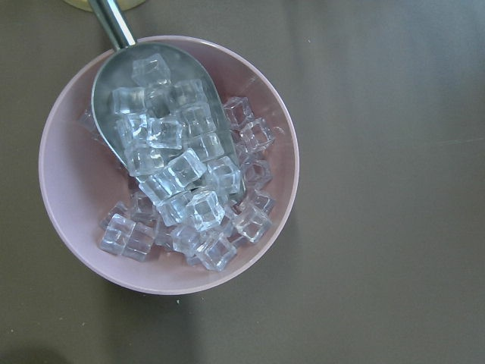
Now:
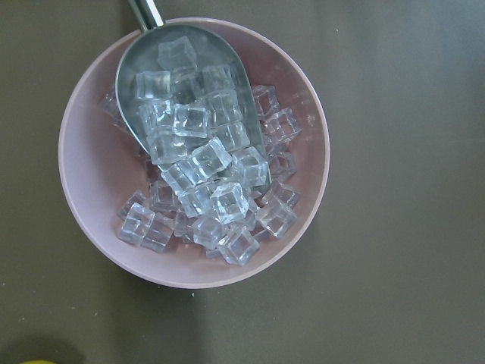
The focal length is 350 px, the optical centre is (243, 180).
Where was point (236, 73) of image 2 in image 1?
[207, 87]
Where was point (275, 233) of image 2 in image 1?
[252, 239]
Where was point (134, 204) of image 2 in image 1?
[114, 215]
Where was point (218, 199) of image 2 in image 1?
[194, 207]
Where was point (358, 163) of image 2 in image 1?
[333, 168]
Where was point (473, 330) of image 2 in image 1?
[452, 326]
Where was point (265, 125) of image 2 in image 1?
[241, 135]
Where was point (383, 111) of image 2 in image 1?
[356, 117]
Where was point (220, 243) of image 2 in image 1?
[198, 249]
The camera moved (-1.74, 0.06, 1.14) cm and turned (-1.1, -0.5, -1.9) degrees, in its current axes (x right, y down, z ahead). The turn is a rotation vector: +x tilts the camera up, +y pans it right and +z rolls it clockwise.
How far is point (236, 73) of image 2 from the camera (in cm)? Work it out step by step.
Match in image 1: (207, 87)
Lens distortion: small
Corrected for the turn = (207, 87) rotated by (1.1, 0.5, 1.9) degrees = (213, 79)
Shift in x = 213 − 236 = -23 px
Pixels from centre = 213 − 243 = -30 px
Depth = (focal length × move right − pixels from centre × move ahead) ÷ shift = (350 × (-1.74) − (-30) × 1.14) ÷ (-23) = (-609 − (-34.2)) ÷ (-23) = -574.8 ÷ (-23) = 25.0 cm
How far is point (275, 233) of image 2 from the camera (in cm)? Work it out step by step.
Match in image 1: (252, 239)
Lens distortion: small
Corrected for the turn = (252, 239) rotated by (1.1, 0.5, 1.9) degrees = (253, 232)
Shift in x = 253 − 275 = -22 px
Pixels from centre = 253 − 243 = 10 px
Depth = (focal length × move right − pixels from centre × move ahead) ÷ shift = (350 × (-1.74) − 10 × 1.14) ÷ (-22) = (-609 − 11.4) ÷ (-22) = -620.4 ÷ (-22) = 28.2 cm
